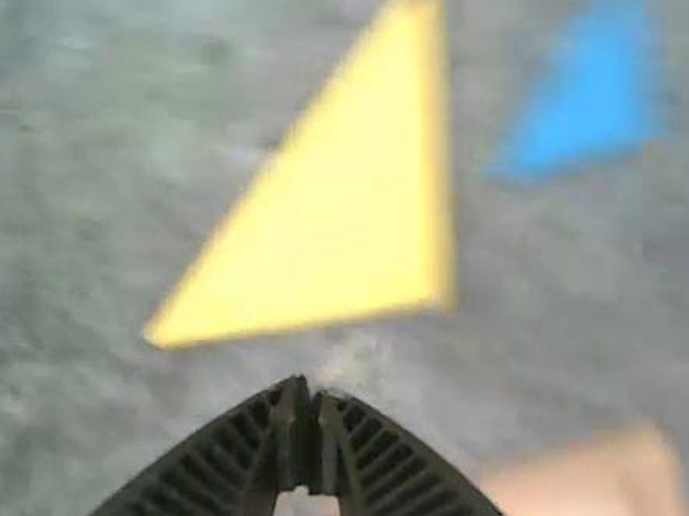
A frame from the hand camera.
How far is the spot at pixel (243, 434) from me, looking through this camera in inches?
4.5 inches.

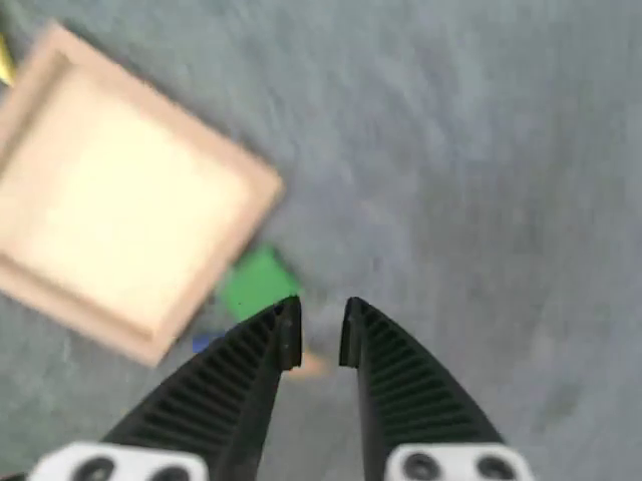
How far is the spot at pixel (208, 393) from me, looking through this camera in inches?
3.6 inches.

